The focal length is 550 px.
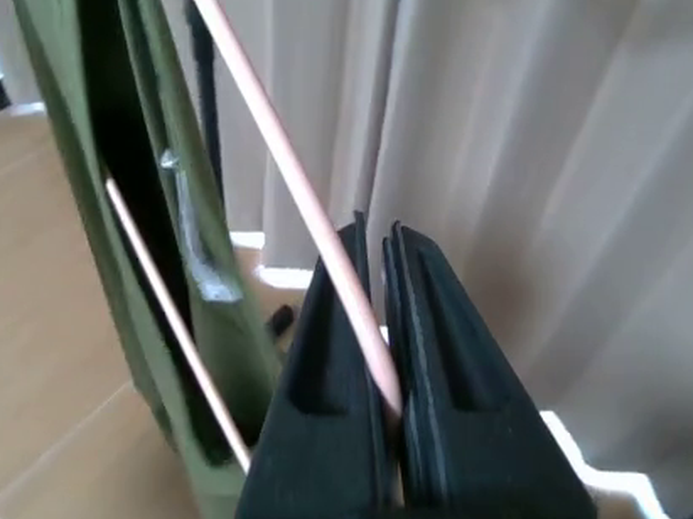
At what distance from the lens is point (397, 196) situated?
0.895 metres

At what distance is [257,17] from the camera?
77.5 cm

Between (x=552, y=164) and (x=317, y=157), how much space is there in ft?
1.257

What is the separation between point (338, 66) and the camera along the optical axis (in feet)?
2.521

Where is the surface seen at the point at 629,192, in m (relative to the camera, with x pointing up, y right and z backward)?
(0.083, 0.355, -0.690)

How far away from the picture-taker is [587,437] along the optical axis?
1.073 m

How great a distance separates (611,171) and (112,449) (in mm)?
1015

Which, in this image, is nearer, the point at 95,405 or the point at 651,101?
the point at 651,101

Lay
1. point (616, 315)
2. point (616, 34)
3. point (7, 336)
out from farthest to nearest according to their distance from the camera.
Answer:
point (7, 336)
point (616, 315)
point (616, 34)

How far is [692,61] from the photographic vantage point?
55.3cm

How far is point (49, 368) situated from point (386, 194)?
84.0 centimetres

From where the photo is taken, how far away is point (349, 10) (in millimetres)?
697

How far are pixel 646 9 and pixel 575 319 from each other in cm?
50.0

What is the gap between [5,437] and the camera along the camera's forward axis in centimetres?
108.4

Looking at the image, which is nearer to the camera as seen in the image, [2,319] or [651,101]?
[651,101]

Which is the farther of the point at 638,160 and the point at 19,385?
the point at 19,385

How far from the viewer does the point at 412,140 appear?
80.0cm

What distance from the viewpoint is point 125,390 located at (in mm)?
1153

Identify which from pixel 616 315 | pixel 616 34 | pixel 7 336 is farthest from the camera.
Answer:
pixel 7 336

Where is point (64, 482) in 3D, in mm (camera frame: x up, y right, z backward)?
(-433, -545, -1036)

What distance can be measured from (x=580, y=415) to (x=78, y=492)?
0.974 metres

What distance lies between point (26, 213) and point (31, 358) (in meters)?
0.446

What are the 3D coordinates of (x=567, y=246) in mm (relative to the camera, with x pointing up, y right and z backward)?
(18, 320, -798)
